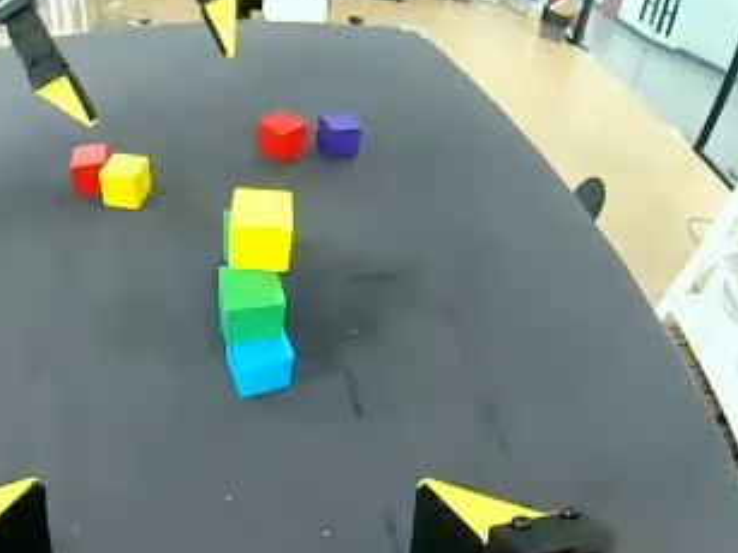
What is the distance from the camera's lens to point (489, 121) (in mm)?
578

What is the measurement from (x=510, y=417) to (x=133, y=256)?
27.2cm

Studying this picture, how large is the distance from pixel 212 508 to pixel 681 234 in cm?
246.9

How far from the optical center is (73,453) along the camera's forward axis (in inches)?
8.68

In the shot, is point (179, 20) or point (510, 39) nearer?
point (179, 20)

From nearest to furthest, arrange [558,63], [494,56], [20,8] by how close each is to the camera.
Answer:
[20,8]
[494,56]
[558,63]

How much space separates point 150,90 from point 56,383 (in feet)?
1.216

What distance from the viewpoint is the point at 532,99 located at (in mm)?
2687

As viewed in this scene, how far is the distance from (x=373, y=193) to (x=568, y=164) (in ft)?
6.826

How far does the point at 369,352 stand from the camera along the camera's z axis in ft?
1.023

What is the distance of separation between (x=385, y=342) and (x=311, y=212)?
0.422 ft

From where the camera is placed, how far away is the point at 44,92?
231mm

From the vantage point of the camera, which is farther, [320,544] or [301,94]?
[301,94]

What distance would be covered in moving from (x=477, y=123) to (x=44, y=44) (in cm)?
46.1

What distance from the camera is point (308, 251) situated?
1.186ft

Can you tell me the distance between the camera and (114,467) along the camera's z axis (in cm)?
22.2

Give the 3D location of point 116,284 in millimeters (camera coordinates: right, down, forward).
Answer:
(-164, 4, 304)

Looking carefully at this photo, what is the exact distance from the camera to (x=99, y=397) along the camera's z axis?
0.810ft

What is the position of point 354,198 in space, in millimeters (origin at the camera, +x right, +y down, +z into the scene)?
(-11, -64, 416)

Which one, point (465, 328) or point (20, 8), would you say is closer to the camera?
point (20, 8)

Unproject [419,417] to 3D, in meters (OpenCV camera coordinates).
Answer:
(0.031, 0.080, 0.288)

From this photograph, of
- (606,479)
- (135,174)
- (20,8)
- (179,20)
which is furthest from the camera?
(179,20)

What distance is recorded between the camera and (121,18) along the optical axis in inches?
103.61
